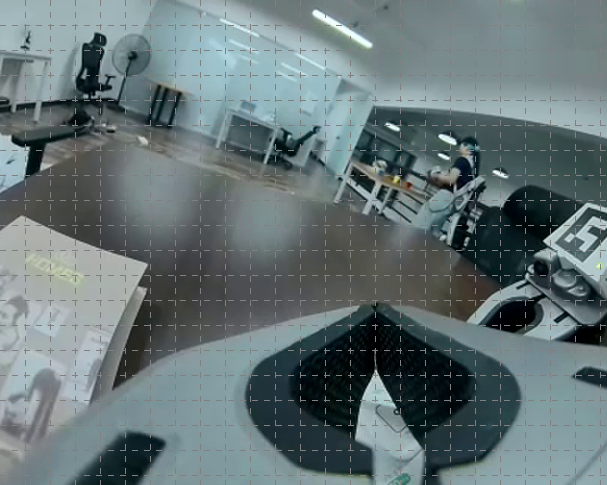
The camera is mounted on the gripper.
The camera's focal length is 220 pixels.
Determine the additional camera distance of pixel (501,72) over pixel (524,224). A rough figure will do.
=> 106 cm
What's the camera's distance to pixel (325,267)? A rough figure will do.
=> 42 cm
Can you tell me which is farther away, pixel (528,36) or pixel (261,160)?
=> Pixel (261,160)
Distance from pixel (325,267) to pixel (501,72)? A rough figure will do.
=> 352 cm
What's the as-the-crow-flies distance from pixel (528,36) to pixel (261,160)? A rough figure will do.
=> 480 cm
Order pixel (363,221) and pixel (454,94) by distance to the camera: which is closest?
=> Pixel (363,221)
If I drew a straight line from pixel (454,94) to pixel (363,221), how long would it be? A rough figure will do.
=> 342 cm
